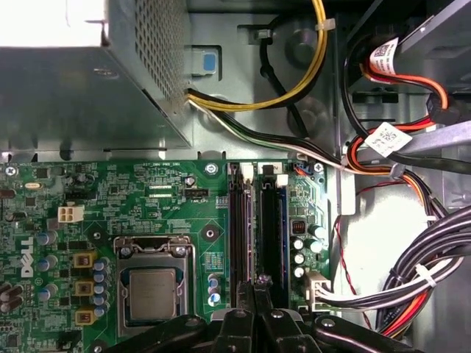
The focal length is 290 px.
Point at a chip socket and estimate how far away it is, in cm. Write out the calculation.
Pixel: (152, 286)
Opposite edges: (152, 268), (152, 320)
Apparent size = 320 − 268 = 52 px
Physical size ≈ 3.3 cm
Depth = focal length × physical size / apparent size = 290 × 3.3 / 52 = 18.4 cm
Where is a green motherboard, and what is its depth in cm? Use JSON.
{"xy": [115, 246], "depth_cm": 19.0}
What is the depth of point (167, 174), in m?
0.197
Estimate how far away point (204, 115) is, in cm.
20.8
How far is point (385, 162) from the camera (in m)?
0.185
